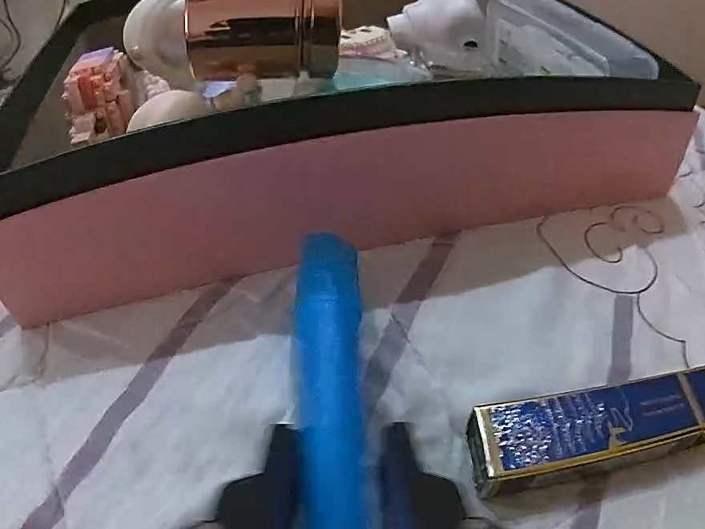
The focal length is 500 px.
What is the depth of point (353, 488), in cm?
9.9
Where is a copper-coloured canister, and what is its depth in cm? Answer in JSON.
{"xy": [267, 22], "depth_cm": 13.7}
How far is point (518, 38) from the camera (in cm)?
18.3
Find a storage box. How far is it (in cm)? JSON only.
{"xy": [67, 232], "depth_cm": 12.7}
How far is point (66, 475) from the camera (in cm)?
11.2
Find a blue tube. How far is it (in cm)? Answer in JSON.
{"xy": [326, 311], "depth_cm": 12.4}
